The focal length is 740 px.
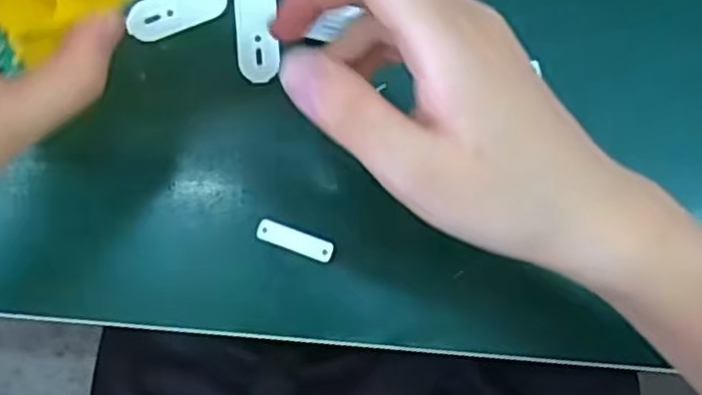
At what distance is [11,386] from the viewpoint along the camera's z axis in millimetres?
1015

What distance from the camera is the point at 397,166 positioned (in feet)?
0.753

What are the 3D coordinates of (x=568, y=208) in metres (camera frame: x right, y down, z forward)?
(0.067, 0.004, 0.233)

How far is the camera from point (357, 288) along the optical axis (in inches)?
14.20

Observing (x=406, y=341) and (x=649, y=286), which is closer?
(x=649, y=286)

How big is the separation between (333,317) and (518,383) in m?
0.165

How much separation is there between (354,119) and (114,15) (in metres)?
0.085

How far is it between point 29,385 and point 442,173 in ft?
3.177

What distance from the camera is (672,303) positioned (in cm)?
24.6

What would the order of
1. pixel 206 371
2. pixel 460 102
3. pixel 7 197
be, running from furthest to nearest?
pixel 206 371 > pixel 7 197 > pixel 460 102

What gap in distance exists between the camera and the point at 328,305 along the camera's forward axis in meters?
0.361

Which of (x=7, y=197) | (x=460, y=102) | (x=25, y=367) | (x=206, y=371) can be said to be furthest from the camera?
(x=25, y=367)

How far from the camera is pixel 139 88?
0.353 metres

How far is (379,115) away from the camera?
0.229 metres

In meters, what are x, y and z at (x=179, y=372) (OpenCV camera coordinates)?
(-0.104, 0.106, 0.435)

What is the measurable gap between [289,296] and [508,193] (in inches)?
6.32

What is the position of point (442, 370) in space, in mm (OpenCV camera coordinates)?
(59, 112, 475)

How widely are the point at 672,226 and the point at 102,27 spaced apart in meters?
0.194

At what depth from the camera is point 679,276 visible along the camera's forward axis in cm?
24.2

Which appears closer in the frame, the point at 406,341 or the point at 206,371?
the point at 406,341

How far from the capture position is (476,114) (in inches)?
8.86

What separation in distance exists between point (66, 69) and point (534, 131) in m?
0.147

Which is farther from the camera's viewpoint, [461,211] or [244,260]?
[244,260]
